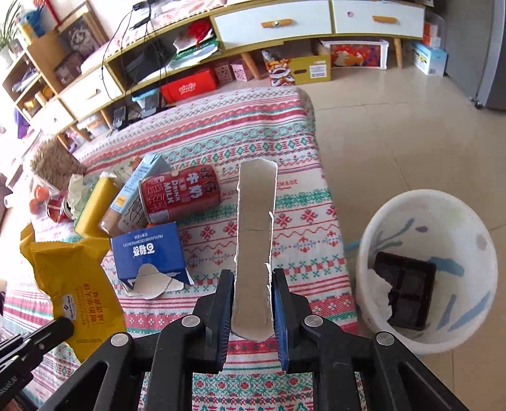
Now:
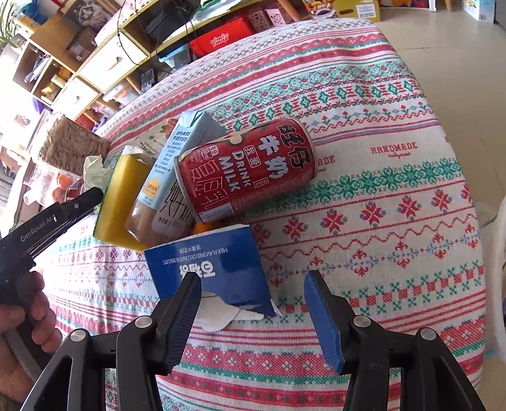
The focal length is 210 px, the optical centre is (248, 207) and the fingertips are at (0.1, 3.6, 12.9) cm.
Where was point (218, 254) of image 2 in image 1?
[157, 239]
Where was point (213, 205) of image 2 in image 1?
[157, 210]
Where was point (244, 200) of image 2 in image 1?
[175, 209]
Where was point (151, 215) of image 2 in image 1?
[119, 217]
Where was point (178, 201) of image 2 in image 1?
[137, 211]
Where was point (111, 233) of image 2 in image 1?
[88, 229]
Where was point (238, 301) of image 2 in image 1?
[166, 269]
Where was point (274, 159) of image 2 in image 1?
[194, 186]
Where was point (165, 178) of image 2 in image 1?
[130, 195]
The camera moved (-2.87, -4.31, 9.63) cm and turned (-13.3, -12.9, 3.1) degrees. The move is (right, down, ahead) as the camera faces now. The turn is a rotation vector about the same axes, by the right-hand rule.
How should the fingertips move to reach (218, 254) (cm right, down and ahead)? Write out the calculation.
Same point in image 1: (157, 239)
Lens distortion: small
Without the rotation = (157, 239) rotated by (13.3, 12.9, -3.1) degrees = (210, 193)
Shift in y = 193 - 254 = -61 px
Pixels from centre = 193 - 207 = -14 px
Depth = (focal length * move down - pixels from centre * move ahead) / shift = (210 * (-4.31) - (-14) * 9.63) / (-61) = (-905.1 - (-134.82)) / (-61) = -770.28 / (-61) = 12.6 cm
Right of the camera = (x - centre x) * depth / focal length = (218 - 248) * 12.6 / 210 = -1.8 cm
Down from the camera = (y - centre y) * depth / focal length = (254 - 207) * 12.6 / 210 = 2.8 cm
From the fingertips = (right, down, depth) - fingertips = (-1.8, 2.8, 12.6) - (0.1, 3.6, 12.9) = (-1.9, -0.8, -0.3) cm
Would the fingertips close on that exact spot? yes
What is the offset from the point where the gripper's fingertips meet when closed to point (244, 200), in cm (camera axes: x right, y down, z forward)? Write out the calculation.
Same point in image 1: (175, 209)
Lens distortion: small
Without the rotation = (175, 209) rotated by (13.3, 12.9, -3.1) degrees = (223, 163)
Shift in y = 163 - 200 = -37 px
Pixels from centre = 163 - 207 = -44 px
Depth = (focal length * move down - pixels from centre * move ahead) / shift = (210 * (-4.31) - (-44) * 9.63) / (-37) = (-905.1 - (-423.72)) / (-37) = -481.38 / (-37) = 13.0 cm
Right of the camera = (x - centre x) * depth / focal length = (244 - 248) * 13.0 / 210 = -0.2 cm
Down from the camera = (y - centre y) * depth / focal length = (200 - 207) * 13.0 / 210 = -0.4 cm
From the fingertips = (right, down, depth) - fingertips = (-0.2, -0.4, 13.0) - (0.1, 3.6, 12.9) = (-0.3, -4.0, 0.1) cm
Would the fingertips close on that exact spot? no
